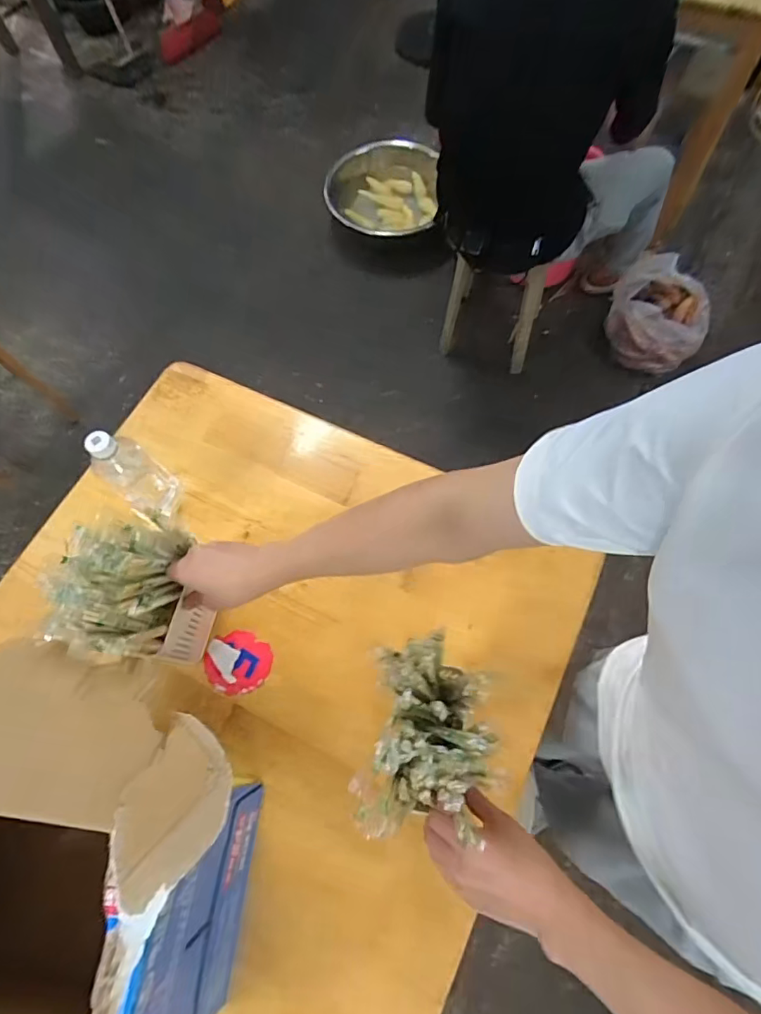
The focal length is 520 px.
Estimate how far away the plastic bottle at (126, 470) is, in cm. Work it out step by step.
Opposite edges: (87, 434), (176, 513)
Physical span ≈ 16.1 cm
Span in pixels = √((176 − 87)² + (513 − 434)²) = 119 px
Depth = focal length × physical span ÷ span in pixels = 520 × 16.1 ÷ 119 = 70.4 cm
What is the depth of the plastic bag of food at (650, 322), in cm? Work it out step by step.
Opposite edges: (658, 253), (658, 376)
Physical span ≈ 37.7 cm
Span in pixels = 376 − 253 = 123 px
Depth = focal length × physical span ÷ span in pixels = 520 × 37.7 ÷ 123 = 159.4 cm
